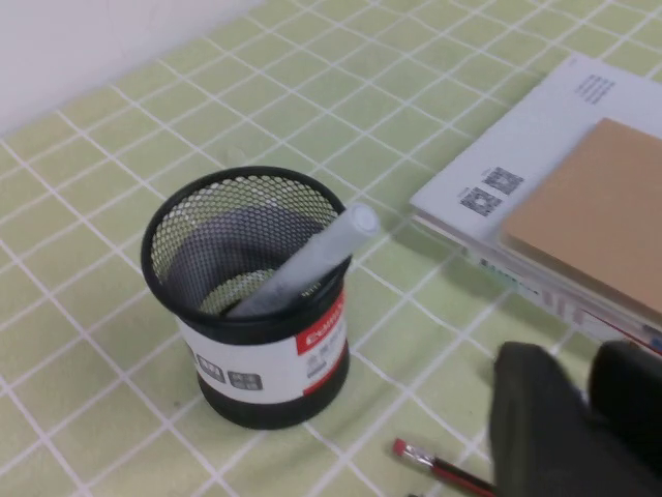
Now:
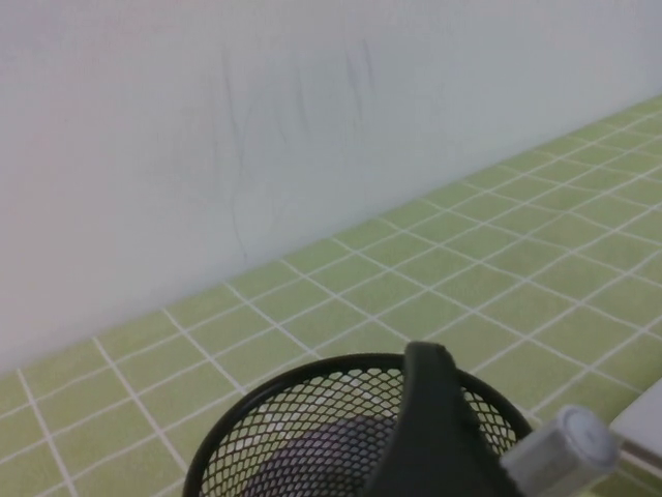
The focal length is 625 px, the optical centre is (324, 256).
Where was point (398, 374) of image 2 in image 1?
[268, 179]
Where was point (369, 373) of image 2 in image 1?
[249, 179]
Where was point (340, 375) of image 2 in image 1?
[230, 181]
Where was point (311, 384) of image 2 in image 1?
[211, 188]
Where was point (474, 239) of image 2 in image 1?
[330, 42]
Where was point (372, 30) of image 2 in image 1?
out of view
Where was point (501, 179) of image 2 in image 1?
out of view
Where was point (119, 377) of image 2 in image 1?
[34, 175]
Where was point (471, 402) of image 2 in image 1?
[313, 195]
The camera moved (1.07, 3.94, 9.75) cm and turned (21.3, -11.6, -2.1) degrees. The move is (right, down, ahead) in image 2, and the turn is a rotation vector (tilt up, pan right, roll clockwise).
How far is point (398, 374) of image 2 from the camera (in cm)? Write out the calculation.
In image 1: (268, 179)
Lens distortion: small
With the camera's turn undone = (268, 179) rotated by (-21.3, 11.6, 2.1) degrees = (395, 416)
Parallax in y = 416 − 374 = 42 px
Pixels from centre = 416 − 256 = 160 px
Depth = (focal length × move down − pixels from centre × move ahead) / parallax = (625 × 3.94 − 160 × 9.75) / 42 = (2462.5 − 1560) / 42 = 902.5 / 42 = 21.5 cm
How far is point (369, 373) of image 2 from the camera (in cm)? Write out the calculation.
In image 1: (249, 179)
Lens distortion: small
With the camera's turn undone = (249, 179) rotated by (-21.3, 11.6, 2.1) degrees = (376, 415)
Parallax in y = 415 − 373 = 42 px
Pixels from centre = 415 − 256 = 159 px
Depth = (focal length × move down − pixels from centre × move ahead) / parallax = (625 × 3.94 − 159 × 9.75) / 42 = (2462.5 − 1550.25) / 42 = 912.25 / 42 = 21.7 cm
